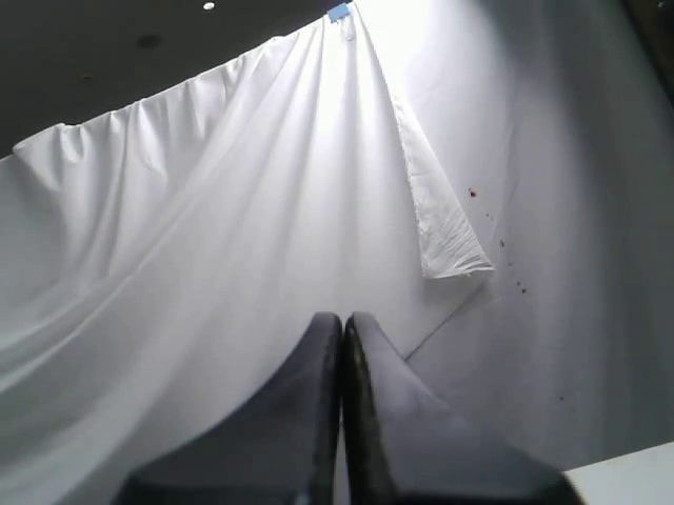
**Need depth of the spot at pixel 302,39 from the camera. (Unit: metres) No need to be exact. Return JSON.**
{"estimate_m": 1.2}

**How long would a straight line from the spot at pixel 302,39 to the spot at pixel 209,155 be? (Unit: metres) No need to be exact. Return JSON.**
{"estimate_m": 0.4}

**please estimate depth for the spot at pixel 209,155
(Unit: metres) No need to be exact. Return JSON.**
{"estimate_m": 1.3}

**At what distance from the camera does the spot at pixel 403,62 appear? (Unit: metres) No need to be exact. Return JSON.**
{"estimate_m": 1.2}

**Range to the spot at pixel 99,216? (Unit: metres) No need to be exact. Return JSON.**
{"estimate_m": 1.3}

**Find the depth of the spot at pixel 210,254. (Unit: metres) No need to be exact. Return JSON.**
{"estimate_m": 1.3}

